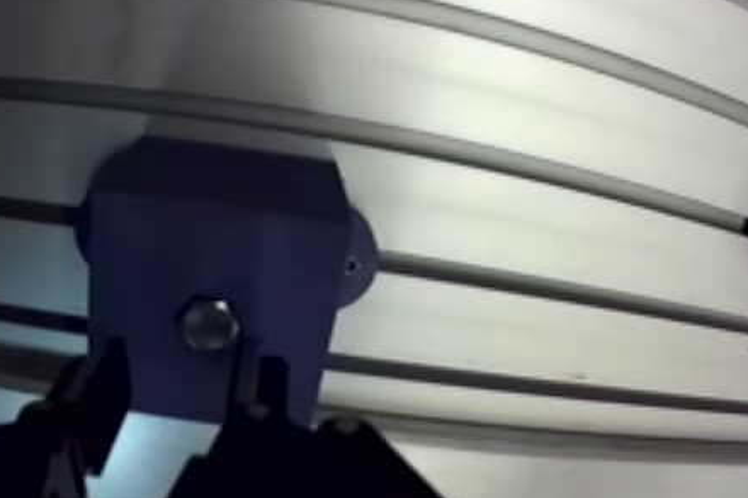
| width of the small shiny bolt at (206, 323) in scene | 1.8 cm |
